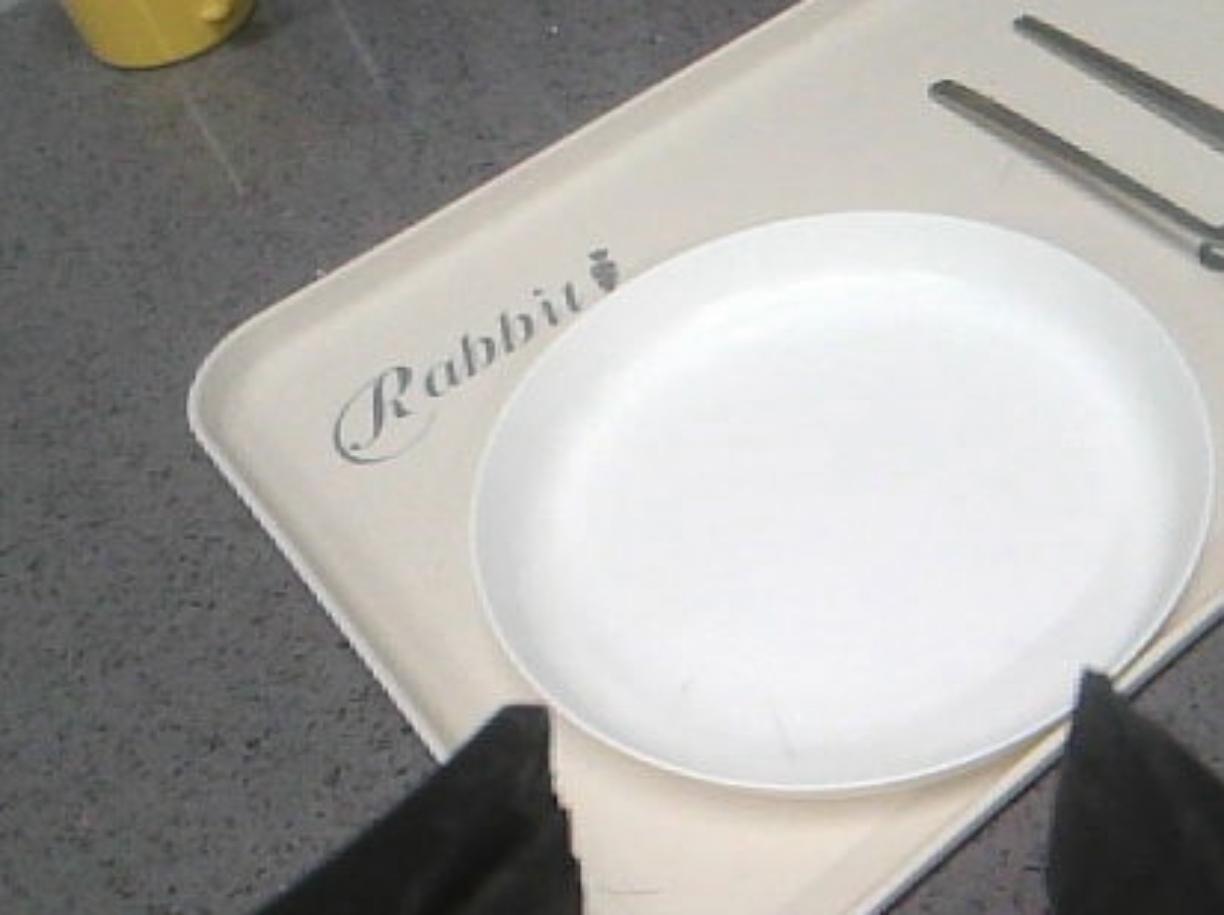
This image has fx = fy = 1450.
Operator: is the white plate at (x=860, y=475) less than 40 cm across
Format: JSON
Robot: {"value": true}
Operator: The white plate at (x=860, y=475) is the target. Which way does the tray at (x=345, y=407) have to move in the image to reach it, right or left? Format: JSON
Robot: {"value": "right"}
